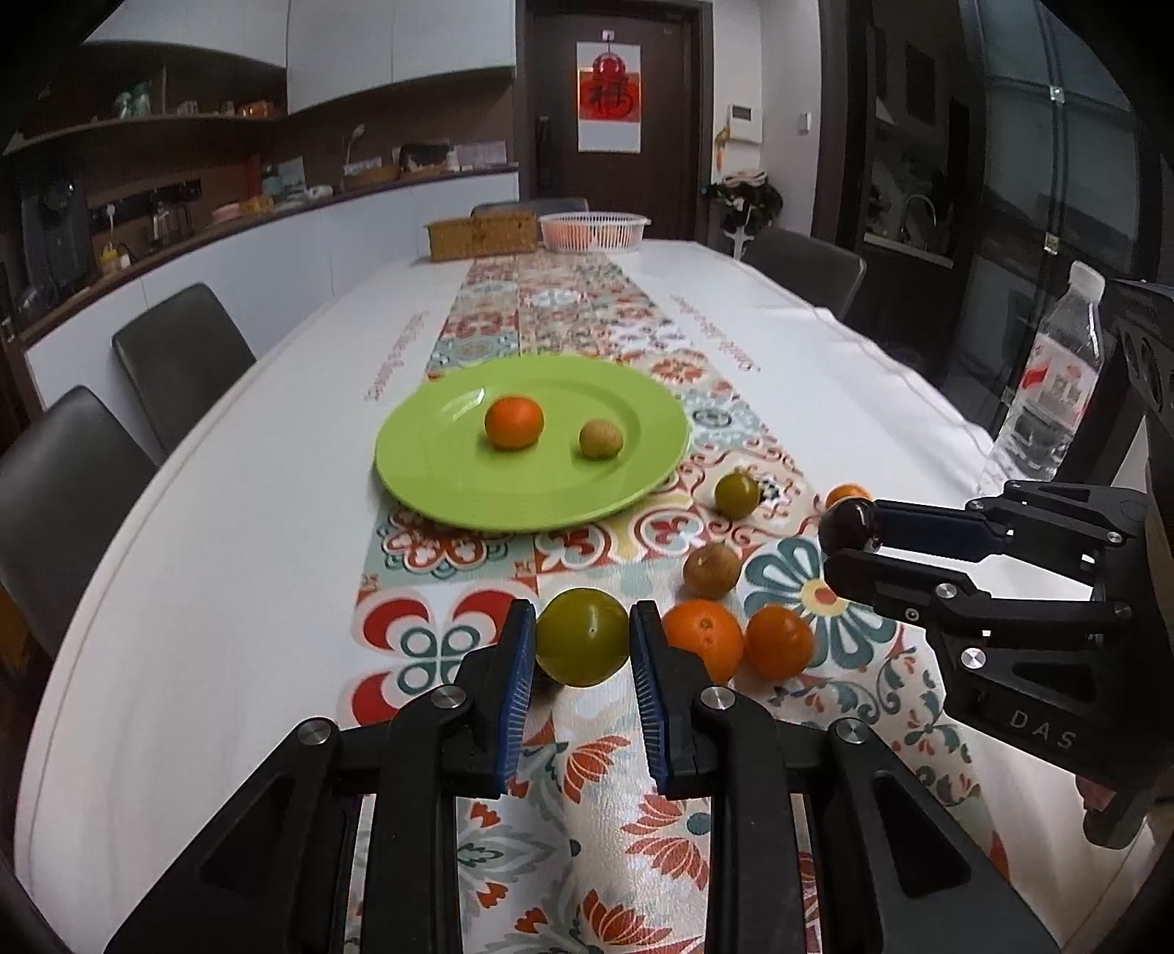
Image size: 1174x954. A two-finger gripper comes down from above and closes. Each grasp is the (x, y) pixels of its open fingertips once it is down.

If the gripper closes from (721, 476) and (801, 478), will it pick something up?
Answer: No

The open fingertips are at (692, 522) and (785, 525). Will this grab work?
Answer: No

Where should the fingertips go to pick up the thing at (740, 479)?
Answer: [[689, 503], [779, 506]]

